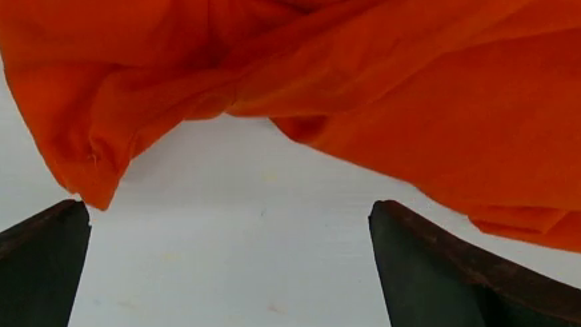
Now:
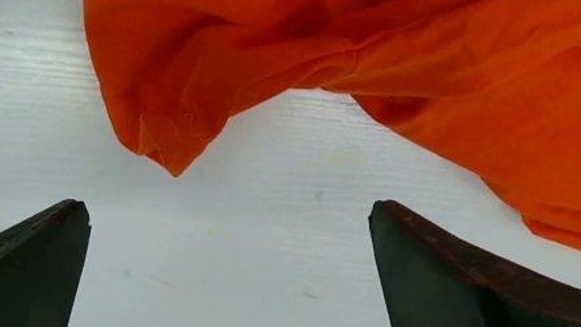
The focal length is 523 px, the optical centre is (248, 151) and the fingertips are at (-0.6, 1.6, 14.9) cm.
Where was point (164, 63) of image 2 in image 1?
[80, 108]
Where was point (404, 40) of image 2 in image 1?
[276, 66]
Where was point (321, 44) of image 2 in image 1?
[203, 79]
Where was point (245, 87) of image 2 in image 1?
[139, 126]
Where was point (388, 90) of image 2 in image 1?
[285, 111]
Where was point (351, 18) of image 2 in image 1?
[245, 47]
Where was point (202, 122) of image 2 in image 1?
[106, 162]
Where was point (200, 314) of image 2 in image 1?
out of view
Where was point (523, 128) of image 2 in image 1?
[429, 133]
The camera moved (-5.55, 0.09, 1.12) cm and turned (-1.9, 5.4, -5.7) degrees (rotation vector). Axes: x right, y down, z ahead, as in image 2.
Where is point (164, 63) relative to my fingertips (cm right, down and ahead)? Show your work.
Match in image 1: (80, 108)
Lens distortion: small
Corrected for the turn = (80, 108) rotated by (1.9, -5.4, 5.7) degrees = (29, 69)
Disparity in x = 29 - 164 = -135 px
Pixels from centre = 29 - 248 = -219 px
Depth = (focal length × move right - pixels from centre × move ahead) / disparity = (523 × (-5.55) - (-219) × 1.12) / (-135) = (-2902.65 - (-245.28)) / (-135) = -2657.37 / (-135) = 19.7 cm
Right of the camera = (x - centre x) × depth / focal length = (164 - 248) × 19.7 / 523 = -3.2 cm
Down from the camera = (y - centre y) × depth / focal length = (63 - 151) × 19.7 / 523 = -3.3 cm
From the fingertips = (right, down, depth) - fingertips = (-3.2, -3.3, 19.7) - (-0.6, 1.6, 14.9) = (-2.6, -4.9, 4.8) cm
Between the fingers? no
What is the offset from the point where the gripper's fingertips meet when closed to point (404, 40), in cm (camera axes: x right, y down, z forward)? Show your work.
Match in image 1: (276, 66)
Lens distortion: small
Corrected for the turn = (276, 66) rotated by (1.9, -5.4, 5.7) degrees = (236, 49)
Disparity in x = 236 - 404 = -168 px
Pixels from centre = 236 - 248 = -12 px
Depth = (focal length × move right - pixels from centre × move ahead) / disparity = (523 × (-5.55) - (-12) × 1.12) / (-168) = (-2902.65 - (-13.44)) / (-168) = -2889.21 / (-168) = 17.2 cm
Right of the camera = (x - centre x) × depth / focal length = (404 - 248) × 17.2 / 523 = 5.1 cm
Down from the camera = (y - centre y) × depth / focal length = (40 - 151) × 17.2 / 523 = -3.7 cm
From the fingertips = (right, down, depth) - fingertips = (5.1, -3.7, 17.2) - (-0.6, 1.6, 14.9) = (5.7, -5.3, 2.3) cm
Between the fingers? no
